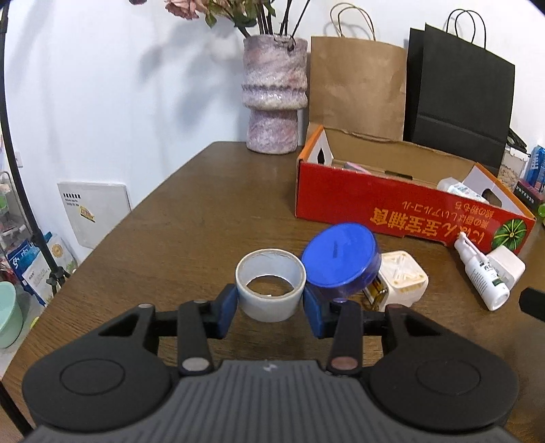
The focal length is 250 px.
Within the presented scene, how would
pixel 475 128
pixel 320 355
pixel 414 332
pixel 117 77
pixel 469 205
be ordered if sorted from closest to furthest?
pixel 414 332 < pixel 320 355 < pixel 469 205 < pixel 475 128 < pixel 117 77

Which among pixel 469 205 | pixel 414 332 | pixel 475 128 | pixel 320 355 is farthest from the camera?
pixel 475 128

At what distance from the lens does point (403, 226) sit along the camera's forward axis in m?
0.26

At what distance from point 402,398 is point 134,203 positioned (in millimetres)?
870

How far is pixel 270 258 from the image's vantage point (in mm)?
163

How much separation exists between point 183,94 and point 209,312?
1.984 feet

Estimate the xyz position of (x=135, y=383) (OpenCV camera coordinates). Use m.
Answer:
(-0.032, 0.037, 0.046)

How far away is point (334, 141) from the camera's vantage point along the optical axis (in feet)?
1.43

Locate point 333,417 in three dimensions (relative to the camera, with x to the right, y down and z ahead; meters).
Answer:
(0.013, 0.039, 0.041)

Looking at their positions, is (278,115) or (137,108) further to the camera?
(137,108)

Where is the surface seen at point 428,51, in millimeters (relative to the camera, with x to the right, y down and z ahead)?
(294, -329, 318)

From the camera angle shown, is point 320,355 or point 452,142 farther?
point 452,142

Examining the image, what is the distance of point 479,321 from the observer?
16.0 cm

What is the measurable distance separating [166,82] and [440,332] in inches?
27.28

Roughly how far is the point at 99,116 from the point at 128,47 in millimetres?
237

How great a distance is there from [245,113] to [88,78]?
21.15 inches

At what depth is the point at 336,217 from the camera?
0.901ft

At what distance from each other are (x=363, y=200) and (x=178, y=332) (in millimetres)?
227

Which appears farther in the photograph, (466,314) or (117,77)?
(117,77)

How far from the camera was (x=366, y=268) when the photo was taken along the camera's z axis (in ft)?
0.55

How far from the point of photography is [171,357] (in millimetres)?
144

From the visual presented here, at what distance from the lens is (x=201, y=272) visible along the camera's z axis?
21.4 centimetres

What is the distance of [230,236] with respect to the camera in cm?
25.9
